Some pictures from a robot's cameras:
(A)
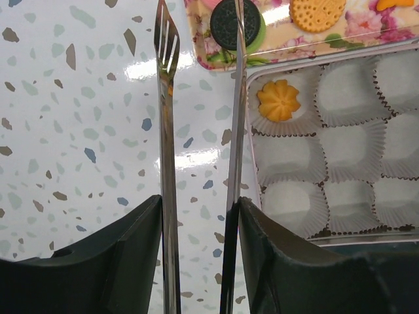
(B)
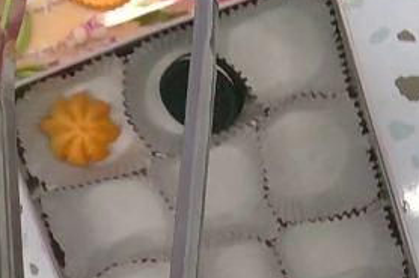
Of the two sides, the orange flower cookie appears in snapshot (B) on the left.
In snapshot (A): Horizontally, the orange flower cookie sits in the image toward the right.
